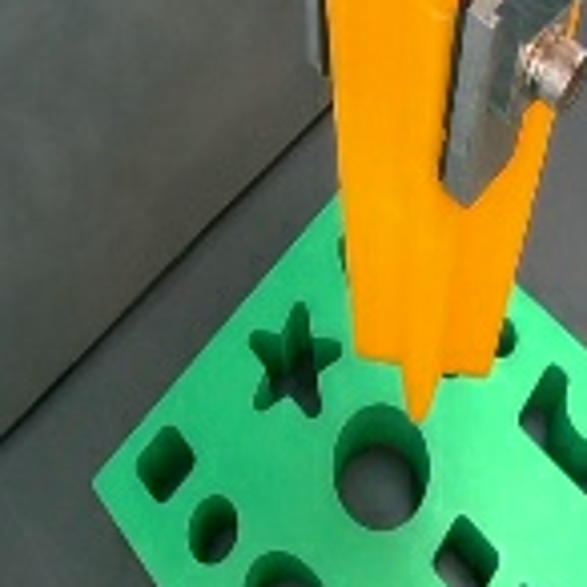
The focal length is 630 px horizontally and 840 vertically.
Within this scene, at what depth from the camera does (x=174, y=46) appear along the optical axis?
1.435ft

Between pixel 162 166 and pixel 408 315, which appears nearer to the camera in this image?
pixel 408 315

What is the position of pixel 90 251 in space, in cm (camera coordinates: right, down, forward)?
(-13.2, -2.2, 43.1)

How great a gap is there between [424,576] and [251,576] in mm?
89

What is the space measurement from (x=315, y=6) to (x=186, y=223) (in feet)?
1.082

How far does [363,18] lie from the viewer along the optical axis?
0.131 metres

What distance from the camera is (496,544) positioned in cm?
32.1

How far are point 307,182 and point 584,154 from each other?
219 mm

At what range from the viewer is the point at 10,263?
409mm

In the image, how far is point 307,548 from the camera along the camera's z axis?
332 millimetres

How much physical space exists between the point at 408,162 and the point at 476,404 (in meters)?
0.226

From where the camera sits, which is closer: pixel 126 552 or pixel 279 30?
pixel 126 552

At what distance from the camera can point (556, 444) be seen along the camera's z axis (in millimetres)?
365

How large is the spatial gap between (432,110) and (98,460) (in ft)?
1.111

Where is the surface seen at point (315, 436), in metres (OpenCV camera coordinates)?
(0.013, 0.058, 0.354)

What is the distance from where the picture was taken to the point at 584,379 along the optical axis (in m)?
0.349

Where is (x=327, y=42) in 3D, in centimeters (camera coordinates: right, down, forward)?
(0.8, -4.4, 14.5)

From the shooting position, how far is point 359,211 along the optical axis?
0.565ft

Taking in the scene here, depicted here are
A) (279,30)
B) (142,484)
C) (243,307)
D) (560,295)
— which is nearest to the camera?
(142,484)

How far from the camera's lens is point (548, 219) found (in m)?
0.449

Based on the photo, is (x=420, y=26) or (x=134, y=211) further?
(x=134, y=211)

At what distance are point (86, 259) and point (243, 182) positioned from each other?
116 millimetres

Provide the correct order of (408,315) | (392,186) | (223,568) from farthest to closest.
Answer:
(223,568) > (408,315) > (392,186)
